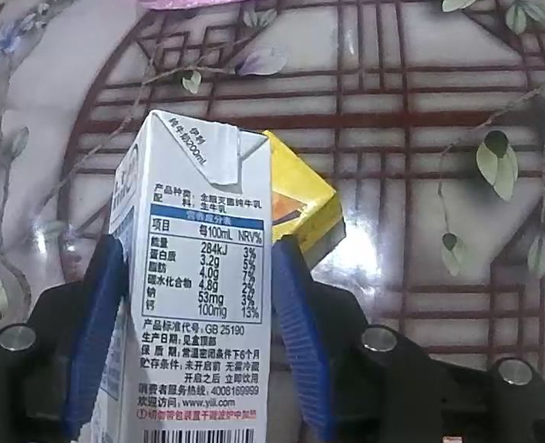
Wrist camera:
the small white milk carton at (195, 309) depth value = 11 centimeters.
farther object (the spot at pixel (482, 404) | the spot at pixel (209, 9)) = The spot at pixel (209, 9).
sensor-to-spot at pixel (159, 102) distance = 33 centimeters.
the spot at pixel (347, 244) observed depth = 26 centimeters.
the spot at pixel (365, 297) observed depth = 25 centimeters.
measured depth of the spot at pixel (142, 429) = 10 centimeters.
